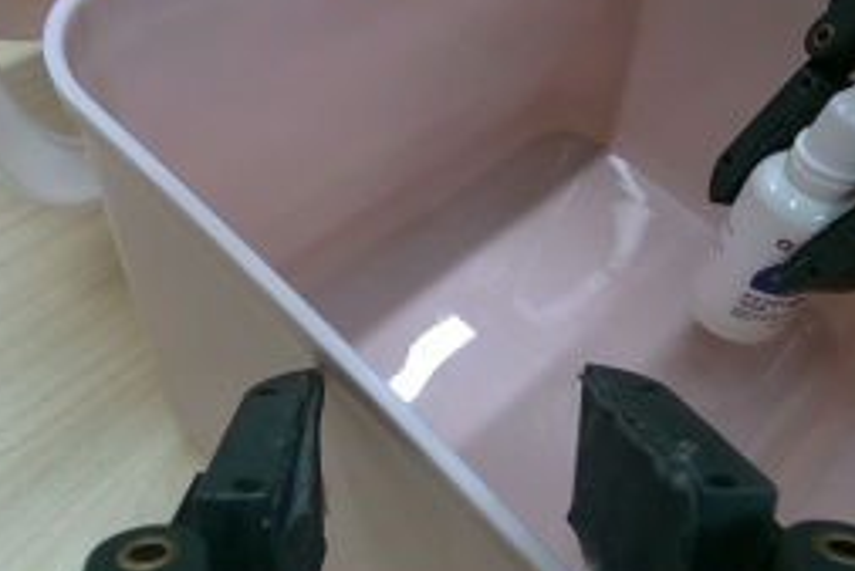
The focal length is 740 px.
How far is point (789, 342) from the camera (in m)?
0.265
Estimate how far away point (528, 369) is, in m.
0.245
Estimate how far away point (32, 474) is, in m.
0.207
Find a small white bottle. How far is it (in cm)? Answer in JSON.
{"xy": [805, 180], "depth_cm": 17.8}
